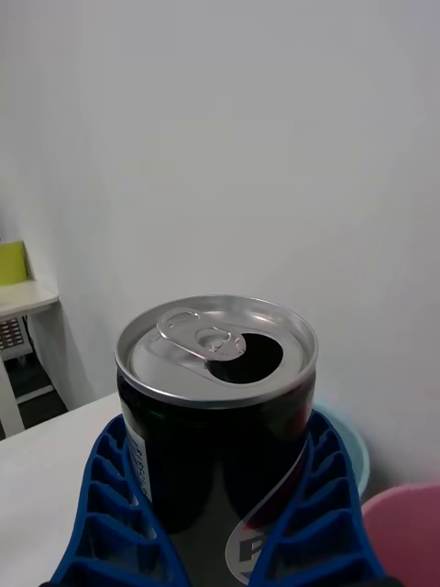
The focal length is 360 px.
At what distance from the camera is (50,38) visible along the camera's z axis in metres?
0.735

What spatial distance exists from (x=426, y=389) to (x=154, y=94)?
0.467 meters

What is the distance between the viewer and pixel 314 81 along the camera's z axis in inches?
11.09

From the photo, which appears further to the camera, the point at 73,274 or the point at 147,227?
the point at 73,274

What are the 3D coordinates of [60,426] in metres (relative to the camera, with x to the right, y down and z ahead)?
(-0.336, 0.282, 0.770)

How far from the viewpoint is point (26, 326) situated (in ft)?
7.187

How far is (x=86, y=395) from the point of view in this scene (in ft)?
4.396

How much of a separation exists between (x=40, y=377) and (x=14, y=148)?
1375 mm

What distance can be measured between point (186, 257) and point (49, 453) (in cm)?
48.5

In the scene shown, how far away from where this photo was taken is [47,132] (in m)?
0.908

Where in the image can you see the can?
(215, 413)

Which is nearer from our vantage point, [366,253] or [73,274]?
[366,253]

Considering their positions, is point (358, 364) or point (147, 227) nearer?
point (358, 364)

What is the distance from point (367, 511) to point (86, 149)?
74.9cm

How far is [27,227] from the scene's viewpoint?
1.392 meters

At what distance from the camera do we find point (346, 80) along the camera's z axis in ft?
0.856

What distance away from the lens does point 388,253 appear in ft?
0.884

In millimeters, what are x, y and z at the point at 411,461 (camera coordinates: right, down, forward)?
(164, 139, 299)
